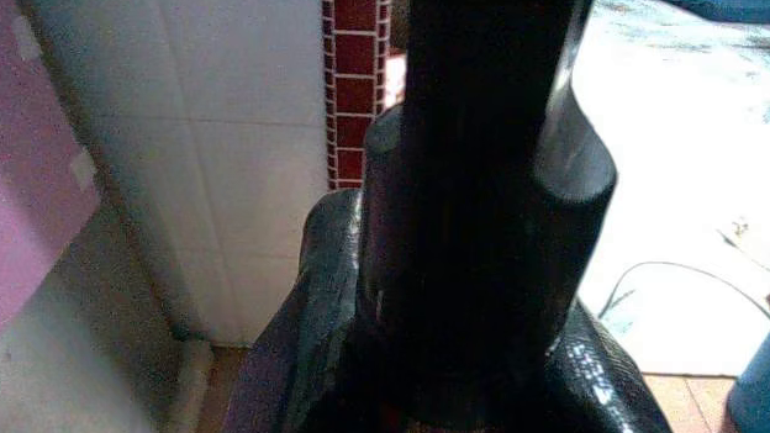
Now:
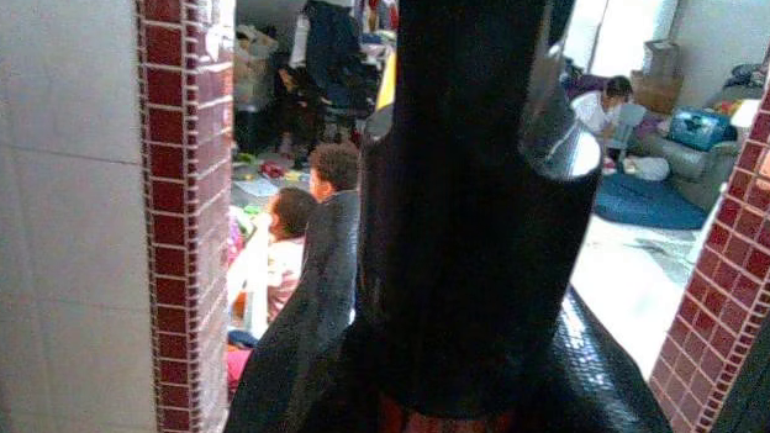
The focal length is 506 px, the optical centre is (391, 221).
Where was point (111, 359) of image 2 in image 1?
[281, 184]
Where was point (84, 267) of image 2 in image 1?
[246, 68]
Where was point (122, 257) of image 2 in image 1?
[294, 50]
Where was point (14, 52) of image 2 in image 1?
out of view
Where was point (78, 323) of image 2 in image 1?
[241, 144]
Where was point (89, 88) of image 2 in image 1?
out of view
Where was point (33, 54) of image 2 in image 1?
out of view
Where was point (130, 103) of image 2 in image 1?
out of view
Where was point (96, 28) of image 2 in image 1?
out of view
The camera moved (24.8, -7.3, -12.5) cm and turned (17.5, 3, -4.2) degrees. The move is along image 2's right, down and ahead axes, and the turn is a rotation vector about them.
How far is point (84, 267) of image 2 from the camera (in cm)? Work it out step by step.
Same point in image 1: (246, 68)
Lens distortion: small
Corrected for the turn = (246, 68) rotated by (-17.5, -3, 4.2) degrees = (230, 215)
Shift in x = 230 − 84 = 146 px
Pixels from centre = 230 − 391 = -161 px
Depth = (focal length × move right − pixels from centre × move ahead) ÷ shift = (506 × 24.8 − (-161) × (-12.5)) ÷ 146 = (12548.8 − 2012.5) ÷ 146 = 10536.3 ÷ 146 = 72.2 cm
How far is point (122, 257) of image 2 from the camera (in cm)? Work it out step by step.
Same point in image 1: (294, 50)
Lens distortion: small
Corrected for the turn = (294, 50) rotated by (-17.5, -3, 4.2) degrees = (279, 202)
Shift in x = 279 − 122 = 157 px
Pixels from centre = 279 − 391 = -112 px
Depth = (focal length × move right − pixels from centre × move ahead) ÷ shift = (506 × 24.8 − (-112) × (-12.5)) ÷ 157 = (12548.8 − 1400) ÷ 157 = 11148.8 ÷ 157 = 71.0 cm
